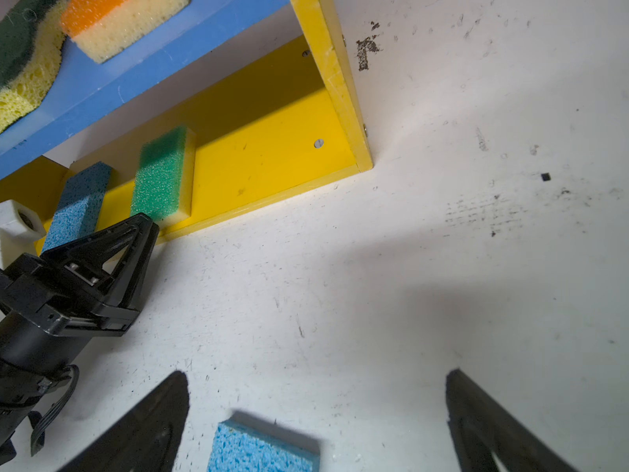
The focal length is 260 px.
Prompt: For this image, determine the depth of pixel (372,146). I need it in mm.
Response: 235 mm

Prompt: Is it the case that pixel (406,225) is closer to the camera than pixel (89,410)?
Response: yes

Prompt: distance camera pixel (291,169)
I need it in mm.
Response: 249 mm

